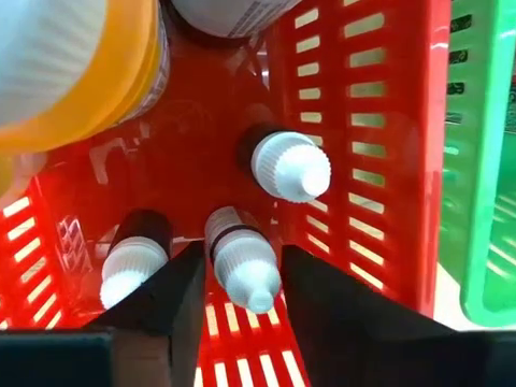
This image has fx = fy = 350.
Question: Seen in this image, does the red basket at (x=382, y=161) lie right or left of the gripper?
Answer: right

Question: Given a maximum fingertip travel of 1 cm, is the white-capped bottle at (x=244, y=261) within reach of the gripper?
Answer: No.

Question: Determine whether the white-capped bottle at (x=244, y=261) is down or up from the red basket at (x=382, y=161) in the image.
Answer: down

